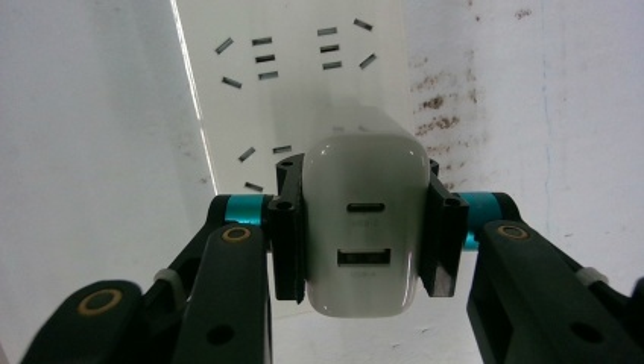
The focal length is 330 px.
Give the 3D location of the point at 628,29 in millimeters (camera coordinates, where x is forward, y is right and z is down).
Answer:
(165, 154, -77)

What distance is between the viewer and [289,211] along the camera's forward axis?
0.08 metres

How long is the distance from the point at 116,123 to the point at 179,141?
0.097 ft

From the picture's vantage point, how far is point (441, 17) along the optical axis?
155 millimetres

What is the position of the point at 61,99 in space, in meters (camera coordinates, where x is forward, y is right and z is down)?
(0.148, -0.117, -0.038)

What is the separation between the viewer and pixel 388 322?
186mm

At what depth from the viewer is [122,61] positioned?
0.15 m

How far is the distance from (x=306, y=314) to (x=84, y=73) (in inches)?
6.28

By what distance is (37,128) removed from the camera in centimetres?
14.9

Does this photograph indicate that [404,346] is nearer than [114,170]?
No

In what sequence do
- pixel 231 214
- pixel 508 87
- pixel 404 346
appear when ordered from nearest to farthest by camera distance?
1. pixel 231 214
2. pixel 508 87
3. pixel 404 346

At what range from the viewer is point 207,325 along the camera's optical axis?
0.05 m

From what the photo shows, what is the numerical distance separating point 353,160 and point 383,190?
1.2 centimetres

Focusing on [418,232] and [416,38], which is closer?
[418,232]

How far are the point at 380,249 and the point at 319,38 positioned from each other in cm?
8.3

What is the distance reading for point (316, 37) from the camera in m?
0.13

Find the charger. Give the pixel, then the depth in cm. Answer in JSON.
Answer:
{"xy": [363, 228], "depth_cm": 9.1}

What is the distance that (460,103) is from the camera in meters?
0.17
